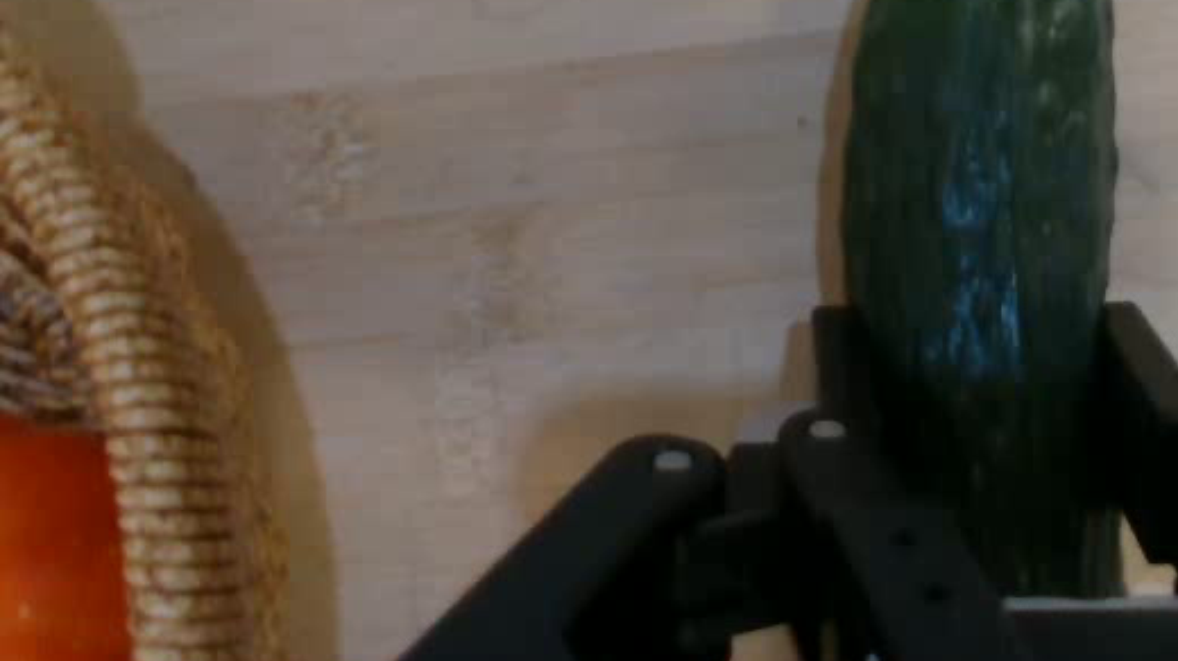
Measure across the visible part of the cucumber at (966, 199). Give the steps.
Physical size ≈ 3.3 cm
Endpoints: (843, 201), (1110, 198)
Apparent size = sqrt((1110 - 843)^2 + (201 - 198)^2) = 267 px
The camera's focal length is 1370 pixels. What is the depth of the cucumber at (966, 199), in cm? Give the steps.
Depth = focal length * physical size / apparent size = 1370 * 3.3 / 267 = 16.9 cm
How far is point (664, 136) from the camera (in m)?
0.237
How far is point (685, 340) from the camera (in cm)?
22.8
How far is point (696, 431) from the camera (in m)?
0.224
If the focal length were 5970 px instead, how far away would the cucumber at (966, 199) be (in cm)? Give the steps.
Depth = focal length * physical size / apparent size = 5970 * 3.3 / 267 = 73.8 cm
